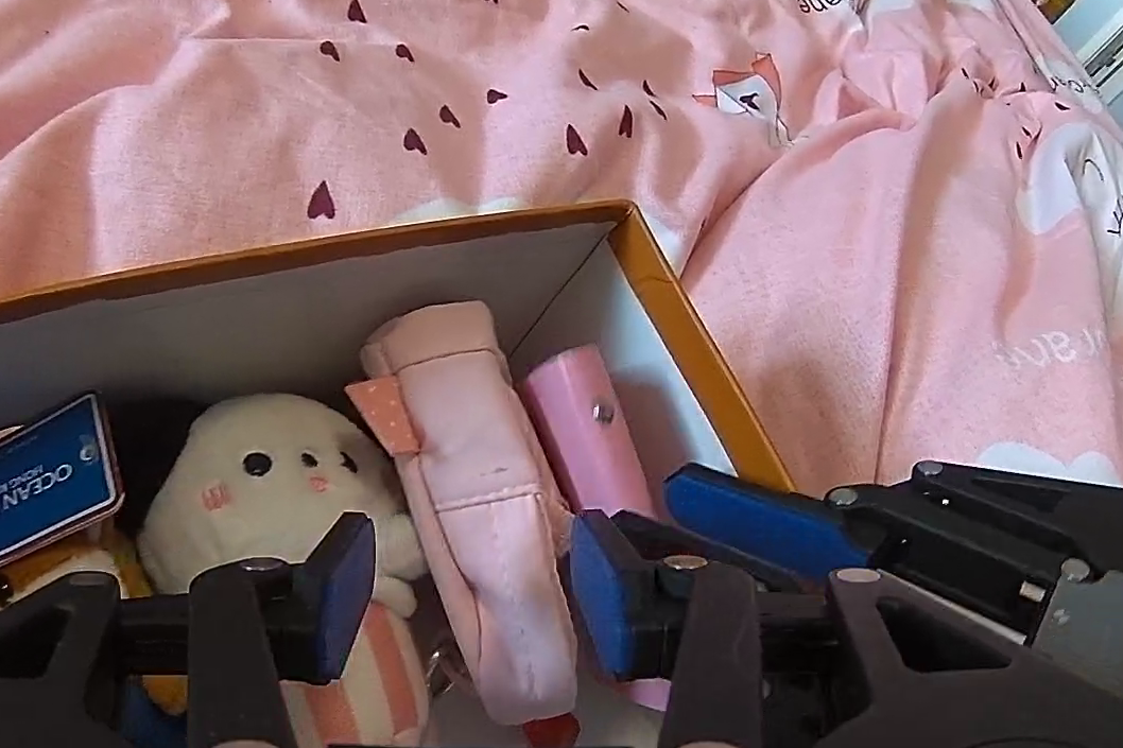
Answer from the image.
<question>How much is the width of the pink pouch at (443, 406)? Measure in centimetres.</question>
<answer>Best guess: 3.9 cm.</answer>
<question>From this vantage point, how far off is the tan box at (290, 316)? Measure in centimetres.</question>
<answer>19.9 cm from the camera.</answer>
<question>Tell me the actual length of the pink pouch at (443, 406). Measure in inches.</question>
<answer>Best guess, 4.6 in.</answer>
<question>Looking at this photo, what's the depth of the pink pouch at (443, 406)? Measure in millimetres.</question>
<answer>Around 206 mm.</answer>
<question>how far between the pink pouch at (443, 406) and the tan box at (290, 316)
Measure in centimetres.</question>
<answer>I get 4.6 cm.</answer>
